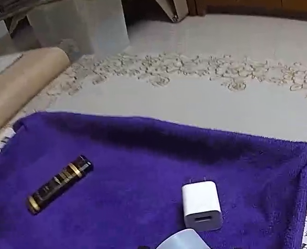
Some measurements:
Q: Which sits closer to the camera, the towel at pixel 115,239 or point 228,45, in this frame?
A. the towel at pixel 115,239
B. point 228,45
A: A
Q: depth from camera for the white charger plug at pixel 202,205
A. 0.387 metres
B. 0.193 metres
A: B
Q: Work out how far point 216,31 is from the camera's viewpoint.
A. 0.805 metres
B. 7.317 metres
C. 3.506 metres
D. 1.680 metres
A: D
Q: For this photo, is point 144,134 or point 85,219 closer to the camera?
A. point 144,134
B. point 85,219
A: B
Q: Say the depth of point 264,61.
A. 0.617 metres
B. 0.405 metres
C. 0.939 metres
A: B
